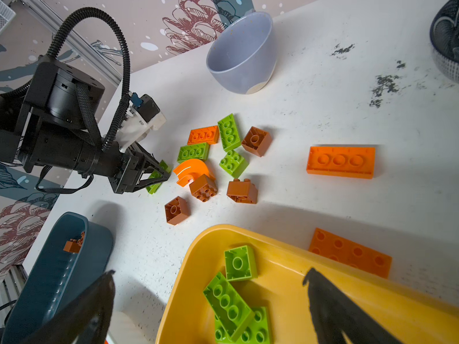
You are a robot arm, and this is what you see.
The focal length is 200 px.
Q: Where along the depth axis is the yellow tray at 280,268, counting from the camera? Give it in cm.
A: 21.9cm.
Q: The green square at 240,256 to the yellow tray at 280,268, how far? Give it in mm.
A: 46mm.
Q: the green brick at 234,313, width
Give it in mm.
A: 32mm.
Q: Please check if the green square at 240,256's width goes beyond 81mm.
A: No.
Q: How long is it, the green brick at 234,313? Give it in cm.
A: 6.1cm.
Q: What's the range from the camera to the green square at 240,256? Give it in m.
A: 0.232m.
